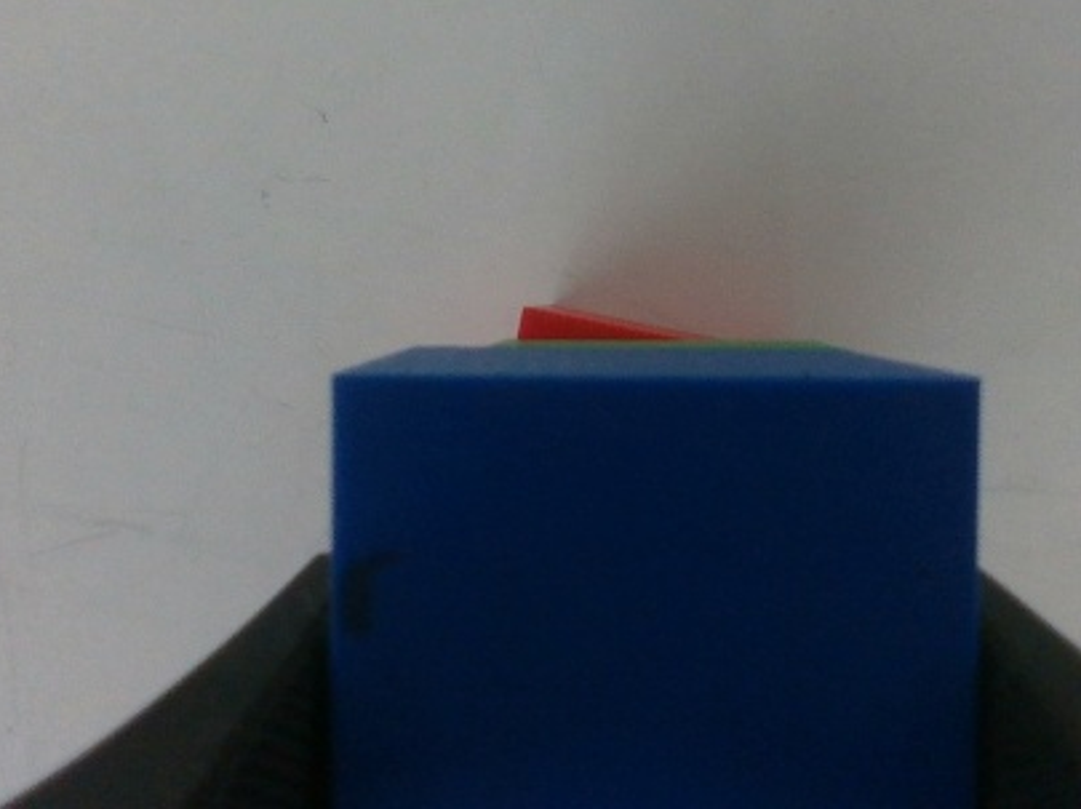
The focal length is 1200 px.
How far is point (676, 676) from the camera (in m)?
0.098
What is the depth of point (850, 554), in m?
0.100
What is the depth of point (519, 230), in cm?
24.2
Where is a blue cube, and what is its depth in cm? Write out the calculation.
Location: (657, 580)
Endpoints: (334, 576), (975, 576)
Apparent size = 975 - 334 = 641 px
Physical size ~ 5.3 cm
Distance from the camera = focal length * physical size / apparent size = 1200 * 5.3 / 641 = 9.9 cm
